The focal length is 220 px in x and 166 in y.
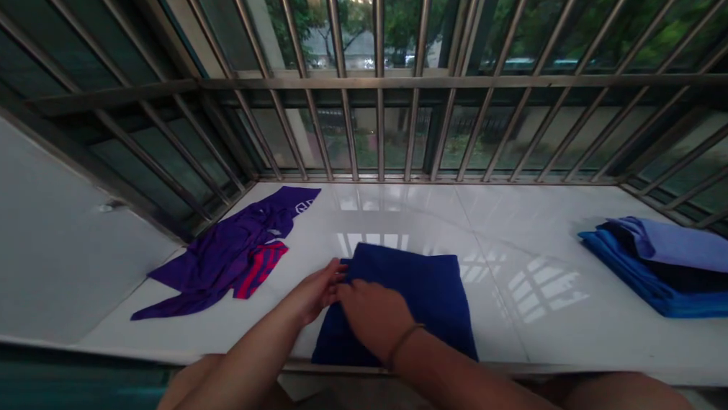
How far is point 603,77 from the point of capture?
51.6cm

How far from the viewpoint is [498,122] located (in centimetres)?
72.5

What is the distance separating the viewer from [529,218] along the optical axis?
0.948m

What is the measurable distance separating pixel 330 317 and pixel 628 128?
1104mm

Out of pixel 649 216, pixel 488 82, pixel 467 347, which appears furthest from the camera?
pixel 649 216

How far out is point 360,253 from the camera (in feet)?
1.623

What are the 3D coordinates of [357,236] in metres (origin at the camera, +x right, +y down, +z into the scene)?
(-0.031, 0.237, 1.263)

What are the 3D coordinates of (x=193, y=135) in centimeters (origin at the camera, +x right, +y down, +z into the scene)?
(-47.3, -25.8, 66.5)

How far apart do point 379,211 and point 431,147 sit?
0.435 m

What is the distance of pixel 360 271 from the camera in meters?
0.476

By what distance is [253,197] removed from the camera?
0.848 metres

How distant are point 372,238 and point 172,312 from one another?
0.886 m

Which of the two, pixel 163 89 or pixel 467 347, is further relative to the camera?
pixel 163 89

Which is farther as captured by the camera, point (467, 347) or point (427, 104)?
point (427, 104)

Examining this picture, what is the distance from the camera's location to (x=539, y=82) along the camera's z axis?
1.783ft

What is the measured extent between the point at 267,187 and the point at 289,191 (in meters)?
0.107

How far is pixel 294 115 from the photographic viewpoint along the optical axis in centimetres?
206.2

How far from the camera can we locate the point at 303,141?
2.370 m

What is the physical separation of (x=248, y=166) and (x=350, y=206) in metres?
0.447

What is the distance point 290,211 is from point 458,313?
1.926 feet

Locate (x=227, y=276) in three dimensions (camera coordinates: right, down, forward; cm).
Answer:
(-31.5, 22.1, 54.3)

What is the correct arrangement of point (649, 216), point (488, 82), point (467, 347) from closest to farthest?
point (467, 347) < point (488, 82) < point (649, 216)
